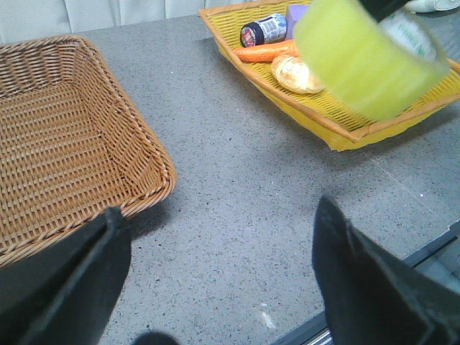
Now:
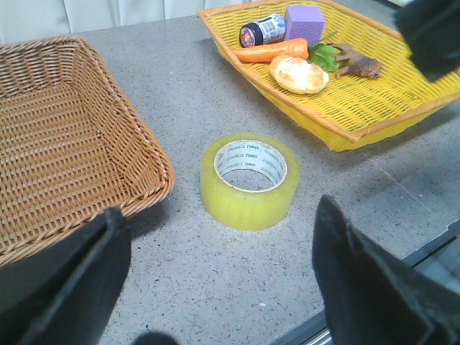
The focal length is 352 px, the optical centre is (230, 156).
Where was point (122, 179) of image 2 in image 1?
[123, 178]
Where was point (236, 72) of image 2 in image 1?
[236, 72]
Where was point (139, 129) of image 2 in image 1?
[140, 128]
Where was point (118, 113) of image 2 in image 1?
[119, 112]
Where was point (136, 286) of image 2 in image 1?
[137, 286]
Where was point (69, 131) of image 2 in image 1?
[70, 130]
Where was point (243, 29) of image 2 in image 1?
[244, 28]
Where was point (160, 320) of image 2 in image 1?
[161, 320]
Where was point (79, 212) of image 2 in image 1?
[80, 212]
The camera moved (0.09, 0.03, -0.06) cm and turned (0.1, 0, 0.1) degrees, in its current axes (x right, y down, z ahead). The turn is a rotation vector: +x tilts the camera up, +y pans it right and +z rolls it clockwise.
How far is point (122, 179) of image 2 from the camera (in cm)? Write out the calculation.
Match in image 1: (123, 178)
Lens distortion: small
Without the rotation = (123, 178) rotated by (-0.1, 0, -0.1) degrees = (123, 179)
Shift in x = 123 − 122 = 1 px, too small to triangulate
Depth ≈ 41.3 cm
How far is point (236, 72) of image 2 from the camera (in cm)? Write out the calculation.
Match in image 1: (236, 72)
Lens distortion: small
Without the rotation = (236, 72) rotated by (-0.1, 0, -0.1) degrees = (236, 73)
Shift in y = 73 − 72 = 1 px, too small to triangulate
Depth ≈ 61.5 cm
